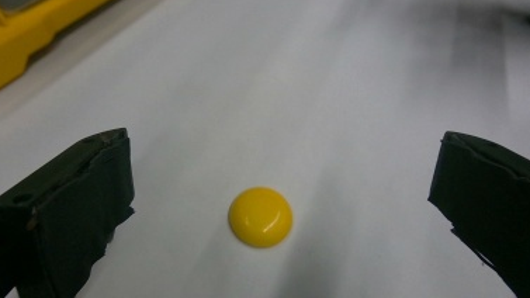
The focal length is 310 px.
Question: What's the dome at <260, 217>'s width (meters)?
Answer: Around 0.029 m, I'd say.

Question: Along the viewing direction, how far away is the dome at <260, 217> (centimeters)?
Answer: About 13.9 cm from the camera.

